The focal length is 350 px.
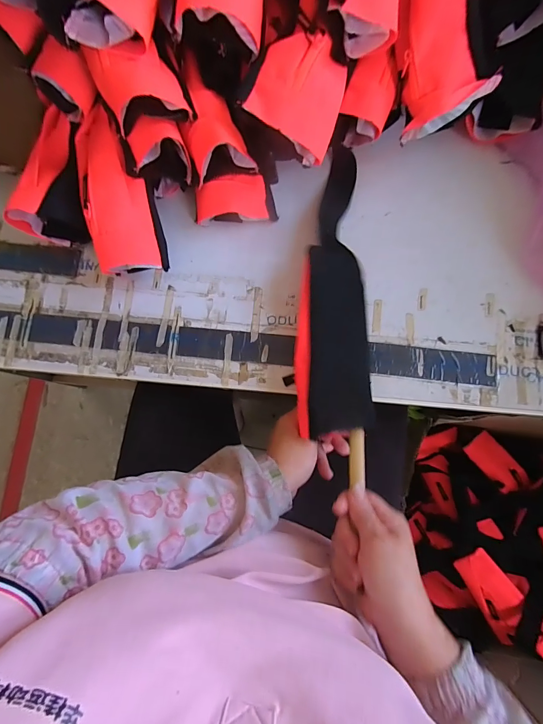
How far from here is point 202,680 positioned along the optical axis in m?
0.19

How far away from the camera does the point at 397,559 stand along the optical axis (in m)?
0.30

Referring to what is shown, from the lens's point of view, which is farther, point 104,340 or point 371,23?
point 104,340

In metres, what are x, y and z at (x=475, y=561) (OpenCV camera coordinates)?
(0.456, 0.444, 0.779)

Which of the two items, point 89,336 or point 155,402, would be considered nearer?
point 89,336

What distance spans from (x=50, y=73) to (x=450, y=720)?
713mm

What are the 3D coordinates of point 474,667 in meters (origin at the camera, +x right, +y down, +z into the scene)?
(0.159, 0.239, 0.274)

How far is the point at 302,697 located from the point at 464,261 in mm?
463

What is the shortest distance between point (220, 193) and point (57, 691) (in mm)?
456

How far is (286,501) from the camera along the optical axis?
0.37 metres

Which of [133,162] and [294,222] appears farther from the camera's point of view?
[294,222]

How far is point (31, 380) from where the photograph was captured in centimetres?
120.0

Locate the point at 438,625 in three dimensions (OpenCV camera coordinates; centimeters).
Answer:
(13.7, 21.6, 28.7)

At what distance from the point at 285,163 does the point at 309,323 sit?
24.5 cm

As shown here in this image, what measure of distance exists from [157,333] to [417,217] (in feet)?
1.20

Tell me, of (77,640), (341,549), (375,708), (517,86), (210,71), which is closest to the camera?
(77,640)

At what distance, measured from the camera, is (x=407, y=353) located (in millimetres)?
428

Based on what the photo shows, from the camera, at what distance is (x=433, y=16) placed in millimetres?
358

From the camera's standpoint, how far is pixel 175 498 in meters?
0.33

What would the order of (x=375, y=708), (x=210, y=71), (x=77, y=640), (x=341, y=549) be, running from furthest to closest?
(x=210, y=71), (x=341, y=549), (x=375, y=708), (x=77, y=640)

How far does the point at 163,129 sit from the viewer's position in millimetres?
389

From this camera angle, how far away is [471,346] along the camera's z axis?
42.6 cm

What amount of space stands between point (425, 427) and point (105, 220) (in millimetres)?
603
